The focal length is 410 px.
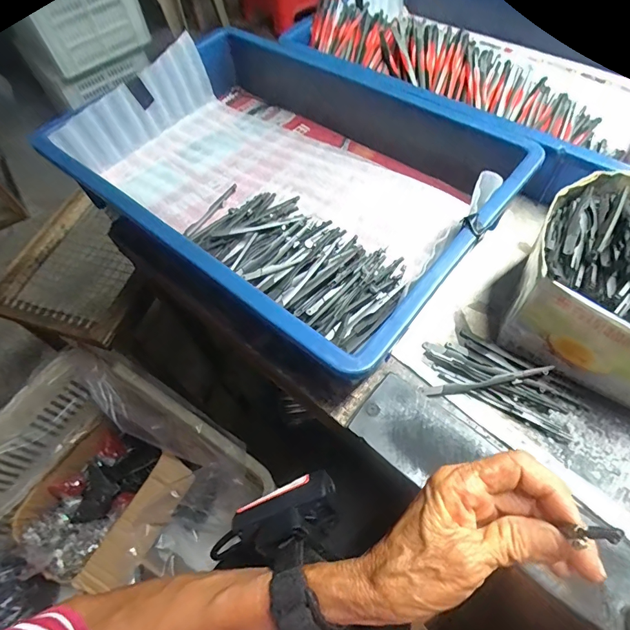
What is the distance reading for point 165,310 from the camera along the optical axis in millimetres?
927

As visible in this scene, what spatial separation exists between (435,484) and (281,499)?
4.28 inches

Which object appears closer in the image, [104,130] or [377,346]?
[377,346]

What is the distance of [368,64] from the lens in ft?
1.549

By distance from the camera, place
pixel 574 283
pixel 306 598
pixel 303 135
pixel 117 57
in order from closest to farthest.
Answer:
1. pixel 306 598
2. pixel 574 283
3. pixel 303 135
4. pixel 117 57

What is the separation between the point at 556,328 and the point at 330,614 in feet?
0.787

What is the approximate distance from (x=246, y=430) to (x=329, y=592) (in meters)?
0.742

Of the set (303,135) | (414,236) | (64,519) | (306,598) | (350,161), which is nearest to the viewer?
(306,598)

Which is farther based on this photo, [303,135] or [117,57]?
[117,57]

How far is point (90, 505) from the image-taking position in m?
0.719

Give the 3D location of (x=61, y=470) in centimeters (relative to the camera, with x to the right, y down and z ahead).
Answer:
(-46.8, 28.7, 75.4)

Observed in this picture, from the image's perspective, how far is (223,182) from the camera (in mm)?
461

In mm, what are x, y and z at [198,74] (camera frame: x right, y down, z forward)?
(-145, -299, 508)

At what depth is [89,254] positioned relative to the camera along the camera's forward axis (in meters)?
0.643

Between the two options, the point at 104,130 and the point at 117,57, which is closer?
the point at 104,130

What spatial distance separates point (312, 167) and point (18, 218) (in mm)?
1139

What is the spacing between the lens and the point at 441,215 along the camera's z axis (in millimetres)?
409

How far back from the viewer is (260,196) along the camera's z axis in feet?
1.453

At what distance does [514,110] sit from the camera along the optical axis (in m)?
0.427

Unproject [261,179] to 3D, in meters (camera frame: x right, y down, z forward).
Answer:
(-0.060, -0.153, 0.463)

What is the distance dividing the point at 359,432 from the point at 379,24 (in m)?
0.474

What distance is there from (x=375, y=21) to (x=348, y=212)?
257mm

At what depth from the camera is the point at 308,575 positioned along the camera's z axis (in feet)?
0.760
